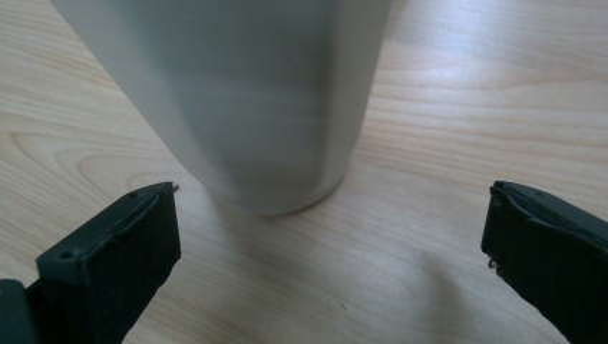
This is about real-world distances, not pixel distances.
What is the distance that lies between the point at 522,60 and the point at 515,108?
36 millimetres

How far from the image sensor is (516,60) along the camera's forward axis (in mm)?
166

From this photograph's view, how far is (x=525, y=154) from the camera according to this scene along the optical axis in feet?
0.449

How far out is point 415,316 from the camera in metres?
0.108

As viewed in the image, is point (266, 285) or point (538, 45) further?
point (538, 45)

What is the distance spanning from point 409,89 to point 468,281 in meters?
0.096

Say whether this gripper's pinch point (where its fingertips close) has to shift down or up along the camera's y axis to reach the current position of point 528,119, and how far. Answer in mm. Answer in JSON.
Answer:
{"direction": "up", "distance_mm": 33}

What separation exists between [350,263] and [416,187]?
0.142 feet

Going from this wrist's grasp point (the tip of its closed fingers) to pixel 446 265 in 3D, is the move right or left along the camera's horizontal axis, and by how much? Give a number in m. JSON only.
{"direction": "right", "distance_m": 0.045}

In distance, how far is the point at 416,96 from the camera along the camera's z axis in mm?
157

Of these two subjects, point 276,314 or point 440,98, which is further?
point 440,98

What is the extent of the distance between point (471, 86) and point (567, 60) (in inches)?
2.19

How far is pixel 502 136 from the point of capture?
0.142 m

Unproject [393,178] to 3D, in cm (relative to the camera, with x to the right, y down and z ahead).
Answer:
(3.9, 0.2, 13.5)

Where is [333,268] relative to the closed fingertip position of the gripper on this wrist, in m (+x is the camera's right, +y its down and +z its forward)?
(0.003, 0.028, 0.007)

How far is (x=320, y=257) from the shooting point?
122 millimetres

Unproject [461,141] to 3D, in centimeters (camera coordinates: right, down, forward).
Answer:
(7.3, -1.5, 14.2)

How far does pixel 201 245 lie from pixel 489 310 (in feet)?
0.363

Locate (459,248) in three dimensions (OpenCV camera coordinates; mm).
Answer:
(60, 29, 118)

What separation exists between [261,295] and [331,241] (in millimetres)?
34

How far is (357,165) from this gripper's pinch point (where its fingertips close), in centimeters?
3.3

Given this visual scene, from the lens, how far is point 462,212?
125 millimetres

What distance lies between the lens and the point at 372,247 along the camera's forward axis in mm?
120

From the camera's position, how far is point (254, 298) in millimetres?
116
